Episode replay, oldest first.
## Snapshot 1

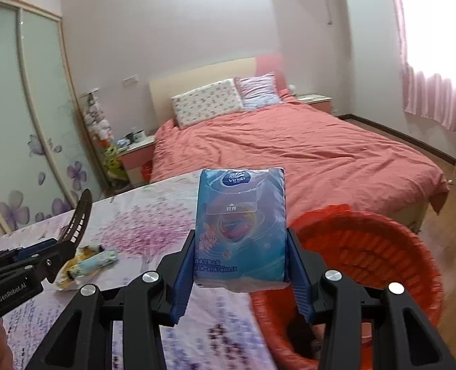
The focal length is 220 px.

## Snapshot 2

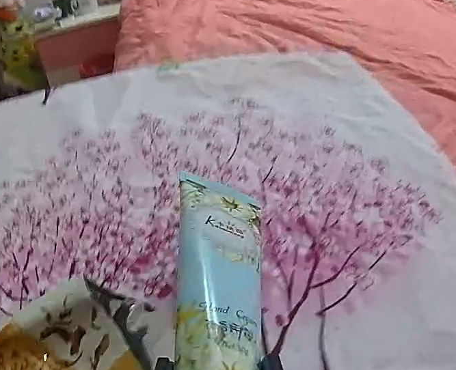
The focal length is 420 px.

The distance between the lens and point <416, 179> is 0.22 m.
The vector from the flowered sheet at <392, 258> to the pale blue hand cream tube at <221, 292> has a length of 0.09 m.
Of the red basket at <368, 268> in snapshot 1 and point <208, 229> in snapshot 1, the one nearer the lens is point <208, 229> in snapshot 1.
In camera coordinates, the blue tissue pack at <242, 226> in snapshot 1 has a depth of 0.11 m.
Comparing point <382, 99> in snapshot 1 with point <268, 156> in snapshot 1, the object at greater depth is point <382, 99> in snapshot 1.
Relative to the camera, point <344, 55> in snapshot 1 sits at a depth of 2.36 m.
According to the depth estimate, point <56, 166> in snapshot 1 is 1.44 m from the camera.
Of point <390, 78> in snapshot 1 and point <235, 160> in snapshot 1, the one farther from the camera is point <390, 78> in snapshot 1.
